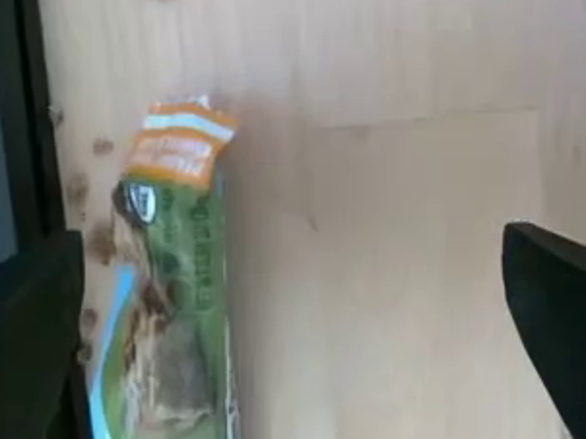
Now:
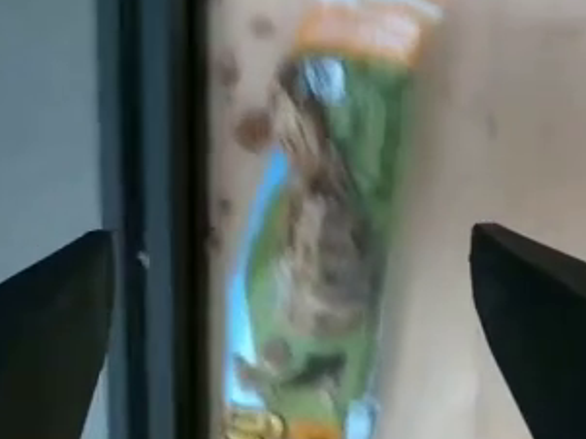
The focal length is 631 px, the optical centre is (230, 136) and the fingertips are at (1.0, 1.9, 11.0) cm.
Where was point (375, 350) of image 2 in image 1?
out of view
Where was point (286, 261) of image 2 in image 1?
[131, 375]
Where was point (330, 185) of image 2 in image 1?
[159, 299]
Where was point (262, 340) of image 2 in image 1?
out of view
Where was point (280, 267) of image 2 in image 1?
[127, 382]
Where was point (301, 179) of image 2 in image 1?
[137, 293]
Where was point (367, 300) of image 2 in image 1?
[210, 404]
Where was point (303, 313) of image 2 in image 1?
[153, 421]
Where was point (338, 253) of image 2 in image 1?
[174, 362]
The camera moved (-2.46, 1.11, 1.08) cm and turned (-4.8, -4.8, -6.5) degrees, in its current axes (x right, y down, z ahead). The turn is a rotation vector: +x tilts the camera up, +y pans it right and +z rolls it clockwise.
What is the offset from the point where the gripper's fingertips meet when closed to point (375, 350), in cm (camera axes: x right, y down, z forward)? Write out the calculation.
In image 1: out of view, so can't triangulate
Estimated depth ~ 12.4 cm
Right of the camera = (x - centre x) * depth / focal length = (375 - 230) * 12.4 / 631 = 2.8 cm
Down from the camera = (y - centre y) * depth / focal length = (350 - 136) * 12.4 / 631 = 4.2 cm
From the fingertips = (right, down, depth) - fingertips = (2.8, 4.2, 12.4) - (1.0, 1.9, 11.0) = (1.8, 2.3, 1.4) cm
Between the fingers? no
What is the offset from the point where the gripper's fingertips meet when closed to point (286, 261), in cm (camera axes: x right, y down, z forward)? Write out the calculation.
In image 1: (131, 375)
Lens distortion: small
Without the rotation = (131, 375) rotated by (4.8, 4.8, 6.5) degrees = (164, 305)
Parallax in x = 164 - 286 = -122 px
Pixels from centre = 164 - 230 = -66 px
Depth = (focal length * move right - pixels from centre * move ahead) / parallax = (631 * (-2.46) - (-66) * 1.08) / (-122) = (-1552.26 - (-71.28)) / (-122) = -1480.98 / (-122) = 12.1 cm
Right of the camera = (x - centre x) * depth / focal length = (286 - 230) * 12.1 / 631 = 1.1 cm
Down from the camera = (y - centre y) * depth / focal length = (261 - 136) * 12.1 / 631 = 2.4 cm
From the fingertips = (right, down, depth) - fingertips = (1.1, 2.4, 12.1) - (1.0, 1.9, 11.0) = (0.1, 0.5, 1.1) cm
Between the fingers? maybe
